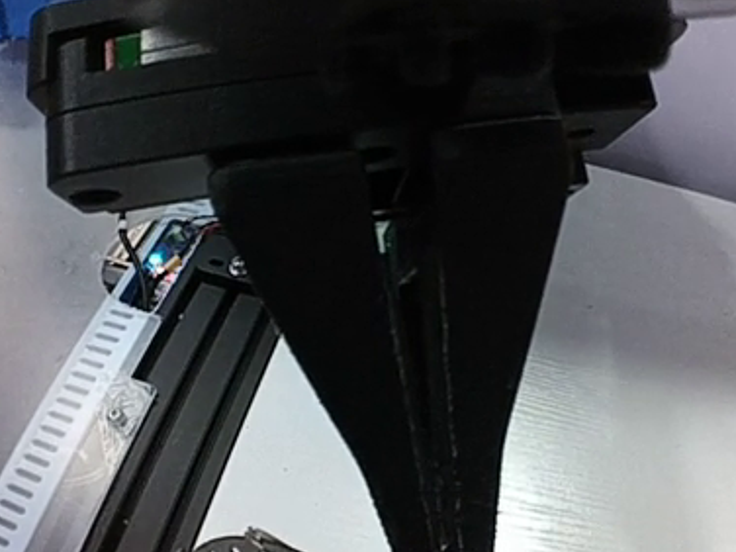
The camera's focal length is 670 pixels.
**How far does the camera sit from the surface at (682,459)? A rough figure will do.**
392 millimeters.

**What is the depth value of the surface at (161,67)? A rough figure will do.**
83 millimeters.

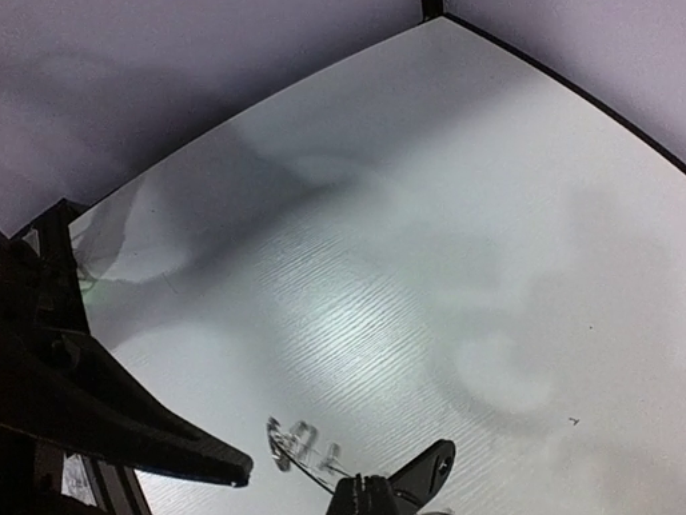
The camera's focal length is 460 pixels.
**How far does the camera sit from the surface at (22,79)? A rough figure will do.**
480 millimeters.

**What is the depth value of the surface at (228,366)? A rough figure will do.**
432 millimeters.

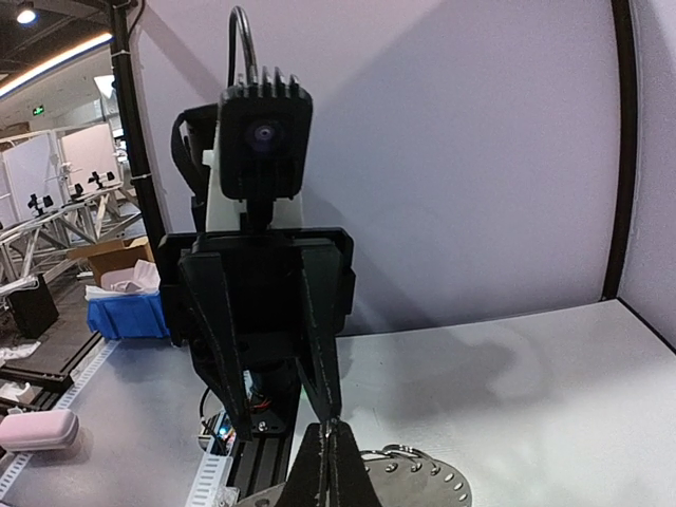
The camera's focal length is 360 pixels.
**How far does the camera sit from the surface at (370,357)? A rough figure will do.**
628 millimeters.

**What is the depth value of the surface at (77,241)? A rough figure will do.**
3513 millimeters.

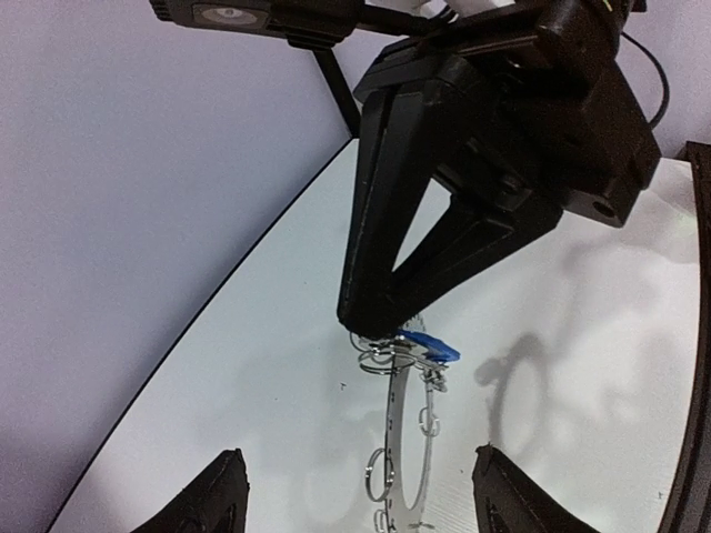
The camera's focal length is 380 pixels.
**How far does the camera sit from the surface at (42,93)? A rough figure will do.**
372 millimeters.

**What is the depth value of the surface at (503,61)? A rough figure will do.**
81 millimeters.

